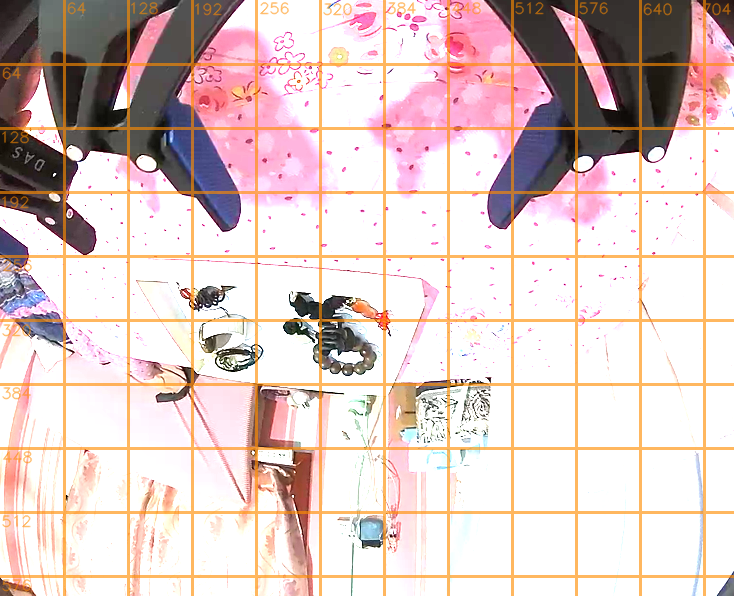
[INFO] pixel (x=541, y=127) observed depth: 64 mm
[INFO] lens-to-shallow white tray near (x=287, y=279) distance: 290 mm
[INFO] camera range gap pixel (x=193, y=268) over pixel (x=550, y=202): 71 mm
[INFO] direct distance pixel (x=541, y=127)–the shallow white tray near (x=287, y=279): 261 mm
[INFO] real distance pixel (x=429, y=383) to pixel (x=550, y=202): 653 mm
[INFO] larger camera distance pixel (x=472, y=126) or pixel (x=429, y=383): pixel (x=429, y=383)
